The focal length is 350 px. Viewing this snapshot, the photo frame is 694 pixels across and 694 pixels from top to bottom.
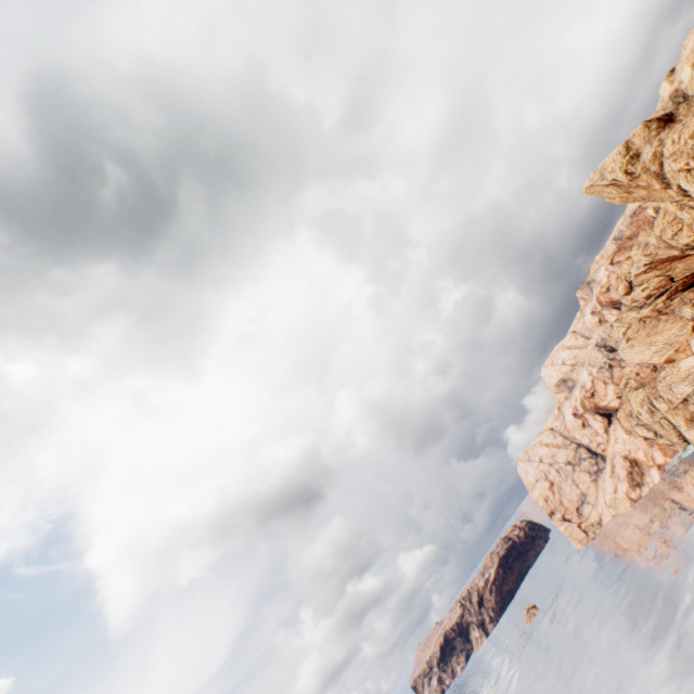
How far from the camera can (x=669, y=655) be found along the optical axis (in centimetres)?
4794

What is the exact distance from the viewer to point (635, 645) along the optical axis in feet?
182

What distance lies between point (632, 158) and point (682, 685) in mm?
72074

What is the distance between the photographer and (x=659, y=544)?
68.4m

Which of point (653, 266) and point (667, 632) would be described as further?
point (653, 266)

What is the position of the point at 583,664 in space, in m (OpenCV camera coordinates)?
(44.85, 60.04, 65.69)

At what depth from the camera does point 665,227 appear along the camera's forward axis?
6662 centimetres

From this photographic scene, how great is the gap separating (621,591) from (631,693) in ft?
82.3

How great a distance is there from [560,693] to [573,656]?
7.66 m

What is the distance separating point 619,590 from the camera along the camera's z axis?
7112 cm

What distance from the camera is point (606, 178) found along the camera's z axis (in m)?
59.3

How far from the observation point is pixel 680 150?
47.2 meters

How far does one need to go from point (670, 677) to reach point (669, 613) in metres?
11.0

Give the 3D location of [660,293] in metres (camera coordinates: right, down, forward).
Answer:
(71.64, -12.25, 79.19)

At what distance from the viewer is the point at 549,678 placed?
74.4 m

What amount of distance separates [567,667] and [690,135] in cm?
9626

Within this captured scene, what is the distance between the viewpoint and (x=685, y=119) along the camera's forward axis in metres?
49.3

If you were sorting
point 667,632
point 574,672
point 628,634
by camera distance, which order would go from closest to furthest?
point 667,632, point 628,634, point 574,672

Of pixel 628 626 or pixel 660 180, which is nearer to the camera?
pixel 660 180

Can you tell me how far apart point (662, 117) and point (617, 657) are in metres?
86.6

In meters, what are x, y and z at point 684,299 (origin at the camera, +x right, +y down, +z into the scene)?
(75.75, -10.58, 77.81)

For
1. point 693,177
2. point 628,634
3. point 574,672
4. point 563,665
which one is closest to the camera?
point 693,177

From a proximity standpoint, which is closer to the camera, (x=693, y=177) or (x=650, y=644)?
(x=693, y=177)
